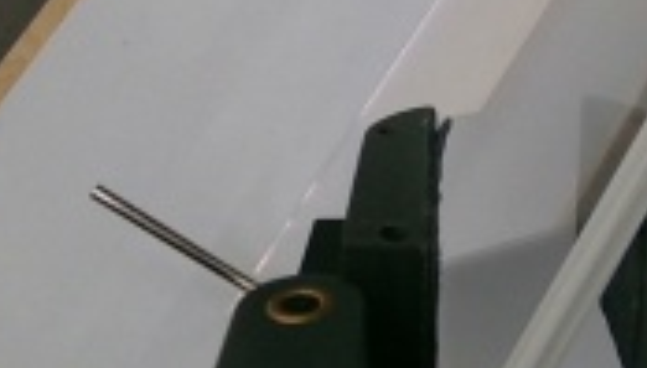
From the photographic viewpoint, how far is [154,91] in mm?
386

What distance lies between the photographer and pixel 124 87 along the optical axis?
398mm

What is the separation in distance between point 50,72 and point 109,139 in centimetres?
7.1

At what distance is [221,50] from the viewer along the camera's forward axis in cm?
37.5

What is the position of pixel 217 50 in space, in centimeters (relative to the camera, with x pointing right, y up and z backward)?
(-4.7, 6.2, -37.6)

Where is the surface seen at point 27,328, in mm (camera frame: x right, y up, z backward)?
(-123, -60, -364)

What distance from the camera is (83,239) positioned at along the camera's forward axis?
14.51 inches

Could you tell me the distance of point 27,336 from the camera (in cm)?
36.2

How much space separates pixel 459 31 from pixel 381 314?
24.5 centimetres

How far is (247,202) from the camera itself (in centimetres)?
33.0

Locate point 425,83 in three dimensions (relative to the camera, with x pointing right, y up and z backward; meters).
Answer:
(0.040, 0.039, -0.306)

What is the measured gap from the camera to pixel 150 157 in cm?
36.9

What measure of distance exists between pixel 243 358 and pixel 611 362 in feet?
0.624

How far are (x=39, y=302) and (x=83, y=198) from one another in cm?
4.8

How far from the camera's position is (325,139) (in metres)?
0.322

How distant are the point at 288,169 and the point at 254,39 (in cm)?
7.4

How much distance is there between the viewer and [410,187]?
3.50 inches

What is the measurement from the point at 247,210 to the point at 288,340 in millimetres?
259
